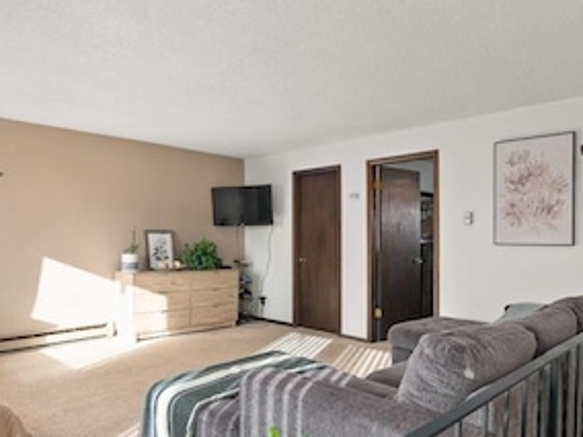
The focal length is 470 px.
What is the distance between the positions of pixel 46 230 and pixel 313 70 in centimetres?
337

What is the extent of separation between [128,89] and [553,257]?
359 cm

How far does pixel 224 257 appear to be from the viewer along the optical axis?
21.3 feet

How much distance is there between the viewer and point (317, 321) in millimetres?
5711

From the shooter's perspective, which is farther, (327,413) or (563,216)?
(563,216)

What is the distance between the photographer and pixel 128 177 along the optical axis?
5.51 m

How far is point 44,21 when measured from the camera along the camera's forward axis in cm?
243

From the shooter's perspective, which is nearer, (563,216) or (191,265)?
(563,216)

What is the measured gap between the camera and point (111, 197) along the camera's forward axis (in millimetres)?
5361

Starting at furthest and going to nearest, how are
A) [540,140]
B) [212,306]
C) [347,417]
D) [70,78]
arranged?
1. [212,306]
2. [540,140]
3. [70,78]
4. [347,417]

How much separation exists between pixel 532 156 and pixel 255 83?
2.36m

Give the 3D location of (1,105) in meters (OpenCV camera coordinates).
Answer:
(-2.53, -0.96, 4.04)

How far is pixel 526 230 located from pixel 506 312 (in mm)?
725

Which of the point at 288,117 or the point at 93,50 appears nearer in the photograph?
the point at 93,50

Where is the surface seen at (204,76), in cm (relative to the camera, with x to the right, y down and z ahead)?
(-61, -96, 327)

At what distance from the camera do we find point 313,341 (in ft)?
16.7

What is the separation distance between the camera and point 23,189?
15.4 feet

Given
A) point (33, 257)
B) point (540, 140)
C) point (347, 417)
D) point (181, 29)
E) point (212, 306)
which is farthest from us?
point (212, 306)

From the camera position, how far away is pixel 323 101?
12.7 ft

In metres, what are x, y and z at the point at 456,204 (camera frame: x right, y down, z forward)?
(1.53, -0.12, 4.45)

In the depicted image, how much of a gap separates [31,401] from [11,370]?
0.92 metres

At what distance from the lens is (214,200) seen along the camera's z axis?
20.4 feet

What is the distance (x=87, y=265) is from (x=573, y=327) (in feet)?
15.3
